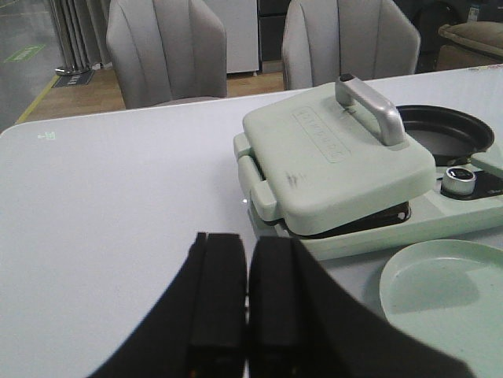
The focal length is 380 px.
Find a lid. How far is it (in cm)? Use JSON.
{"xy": [318, 168], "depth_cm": 41.8}
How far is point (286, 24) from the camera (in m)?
1.310
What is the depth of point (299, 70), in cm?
131.5
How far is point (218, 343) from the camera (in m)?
0.073
